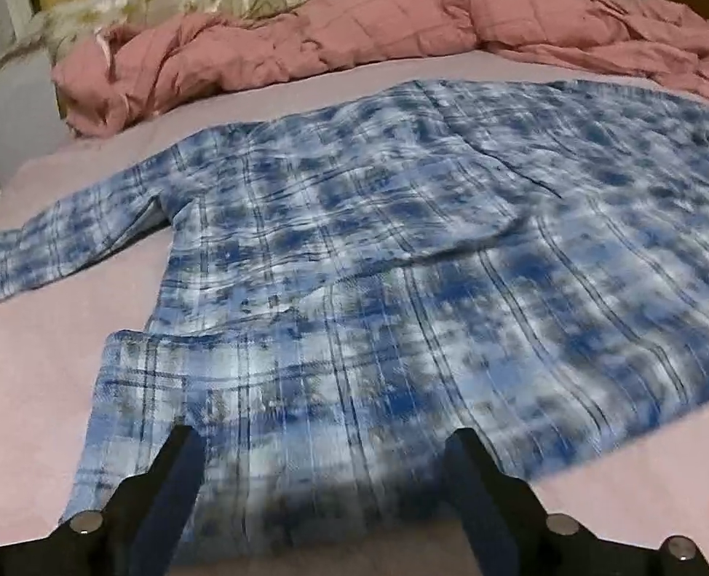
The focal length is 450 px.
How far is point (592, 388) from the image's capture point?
0.545ft

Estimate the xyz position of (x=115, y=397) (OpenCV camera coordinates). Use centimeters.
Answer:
(-10.6, 4.8, 17.4)

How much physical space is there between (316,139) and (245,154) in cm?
7.9

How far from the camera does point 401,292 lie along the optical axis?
234mm

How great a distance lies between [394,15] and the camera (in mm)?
865

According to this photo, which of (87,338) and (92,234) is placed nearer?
(87,338)

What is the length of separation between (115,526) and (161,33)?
3.344ft

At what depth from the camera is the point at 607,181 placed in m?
0.33

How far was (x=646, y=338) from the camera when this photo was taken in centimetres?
17.9

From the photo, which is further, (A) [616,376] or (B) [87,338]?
(B) [87,338]

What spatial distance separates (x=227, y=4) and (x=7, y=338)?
1136 millimetres

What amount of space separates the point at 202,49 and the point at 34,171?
429mm

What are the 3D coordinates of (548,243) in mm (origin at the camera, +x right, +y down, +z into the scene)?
(113, -27, 242)

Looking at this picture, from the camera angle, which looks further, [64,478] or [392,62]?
[392,62]

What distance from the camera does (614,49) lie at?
71.4 centimetres

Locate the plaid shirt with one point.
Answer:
(394,268)

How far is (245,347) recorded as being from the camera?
21.4 centimetres

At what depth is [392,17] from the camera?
0.86m
